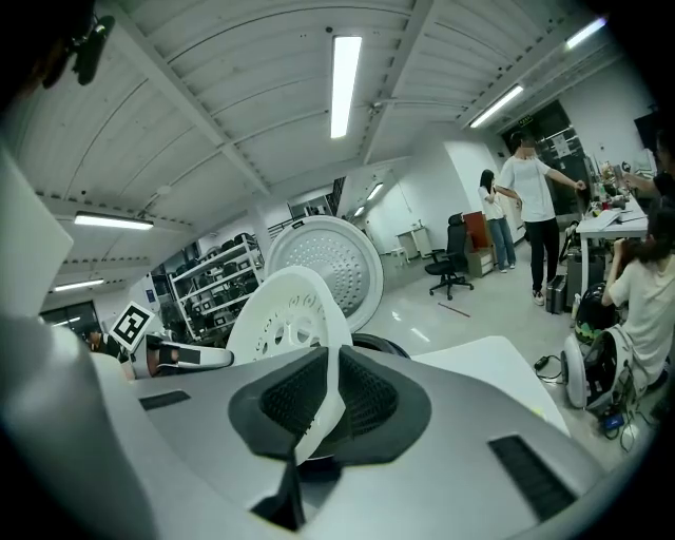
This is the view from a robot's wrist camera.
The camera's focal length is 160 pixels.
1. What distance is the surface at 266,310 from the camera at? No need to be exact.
About 0.2 m
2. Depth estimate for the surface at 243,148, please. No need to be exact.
About 1.6 m
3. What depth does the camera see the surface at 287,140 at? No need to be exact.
About 1.9 m
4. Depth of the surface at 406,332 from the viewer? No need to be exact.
About 1.7 m
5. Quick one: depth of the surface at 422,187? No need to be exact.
About 3.1 m
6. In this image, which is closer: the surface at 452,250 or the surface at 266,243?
The surface at 452,250
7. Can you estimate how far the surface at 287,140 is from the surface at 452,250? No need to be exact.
About 2.9 m
